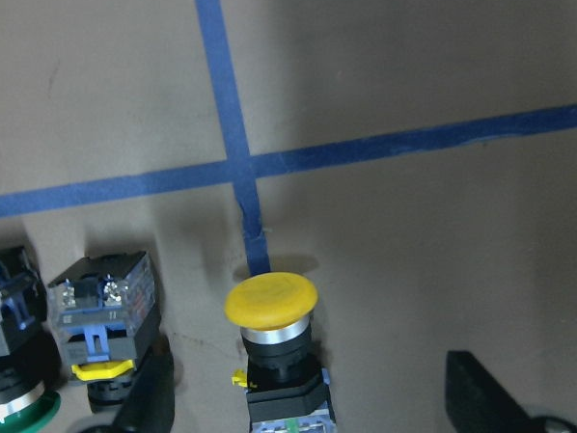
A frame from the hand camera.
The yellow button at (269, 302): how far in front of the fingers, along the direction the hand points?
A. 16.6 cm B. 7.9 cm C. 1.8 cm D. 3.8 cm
C
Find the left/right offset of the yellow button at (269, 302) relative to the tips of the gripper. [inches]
Left 0.5 in.
